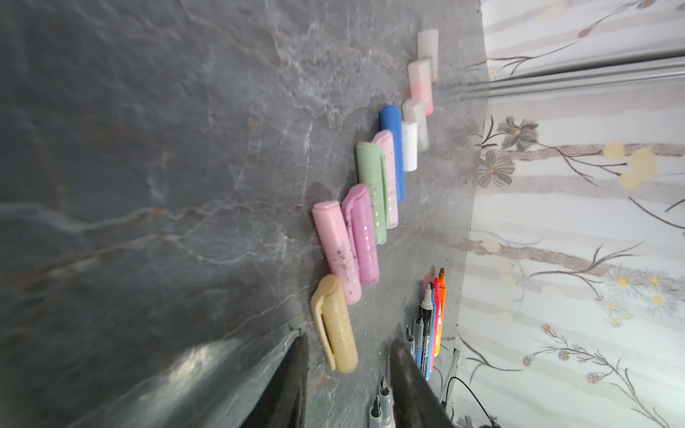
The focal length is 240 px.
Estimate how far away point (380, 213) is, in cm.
14.2
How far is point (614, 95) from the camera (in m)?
0.554
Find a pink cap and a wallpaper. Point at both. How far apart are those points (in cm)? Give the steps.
Pink cap: pixel (358, 214), depth ≈ 12.5 cm
Wallpaper: pixel (572, 337), depth ≈ 59.0 cm
Difference in the image plane ≈ 62.0 cm
Depth difference = 59.0 − 12.5 = 46.5 cm
Straight-line distance = √(difference in the image plane² + depth difference²) = √(62.0² + 46.5²) = 77.5 cm
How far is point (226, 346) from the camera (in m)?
0.080
